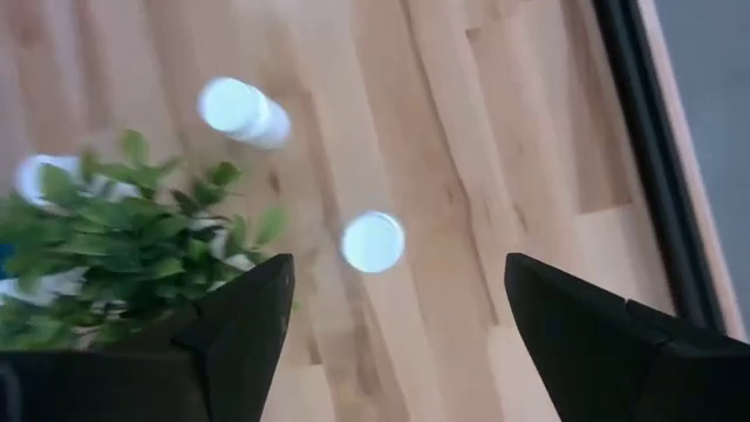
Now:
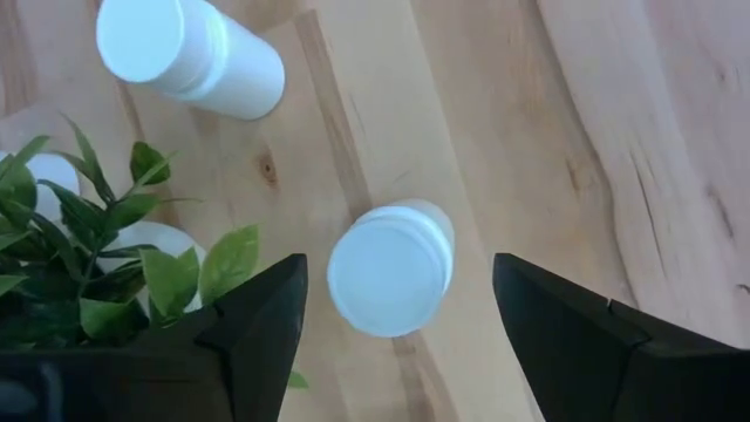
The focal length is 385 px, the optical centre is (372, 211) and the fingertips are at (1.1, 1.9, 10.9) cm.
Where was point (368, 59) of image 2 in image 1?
[341, 122]
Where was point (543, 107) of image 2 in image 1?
[435, 156]
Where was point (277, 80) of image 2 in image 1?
[286, 129]
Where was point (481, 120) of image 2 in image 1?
[402, 161]
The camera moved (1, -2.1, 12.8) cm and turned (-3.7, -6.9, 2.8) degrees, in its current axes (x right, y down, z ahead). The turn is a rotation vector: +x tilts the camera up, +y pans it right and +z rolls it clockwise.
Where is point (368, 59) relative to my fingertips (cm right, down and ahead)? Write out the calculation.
Same point in image 1: (341, 122)
Lens distortion: small
Corrected for the turn = (341, 122) rotated by (3.7, 6.9, -2.8) degrees = (382, 96)
Shift in y = 96 - 59 = 37 px
Pixels from centre = 96 - 211 = -115 px
Depth = (focal length × move down - pixels from centre × move ahead) / shift = (385 × (-2.1) - (-115) × 12.8) / 37 = (-808.5 - (-1472)) / 37 = 663.5 / 37 = 17.9 cm
Right of the camera = (x - centre x) × depth / focal length = (368 - 372) × 17.9 / 385 = -0.2 cm
Down from the camera = (y - centre y) × depth / focal length = (59 - 211) × 17.9 / 385 = -7.1 cm
From the fingertips = (right, down, depth) - fingertips = (-0.2, -7.1, 17.9) - (1.1, 1.9, 10.9) = (-1.3, -9.0, 7.0) cm
Would closing now pinch that exact spot? no
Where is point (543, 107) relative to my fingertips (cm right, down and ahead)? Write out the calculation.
Same point in image 1: (435, 156)
Lens distortion: small
Corrected for the turn = (435, 156) rotated by (3.7, 6.9, -2.8) degrees = (481, 124)
Shift in x = 481 - 543 = -62 px
Pixels from centre = 481 - 372 = 109 px
Depth = (focal length × move right - pixels from centre × move ahead) / shift = (385 × 1 - 109 × 12.8) / (-62) = (385 - 1395.2) / (-62) = -1010.2 / (-62) = 16.3 cm
Right of the camera = (x - centre x) × depth / focal length = (543 - 372) × 16.3 / 385 = 7.2 cm
Down from the camera = (y - centre y) × depth / focal length = (107 - 211) × 16.3 / 385 = -4.4 cm
From the fingertips = (right, down, depth) - fingertips = (7.2, -4.4, 16.3) - (1.1, 1.9, 10.9) = (6.1, -6.3, 5.4) cm
Would closing now pinch that exact spot? no
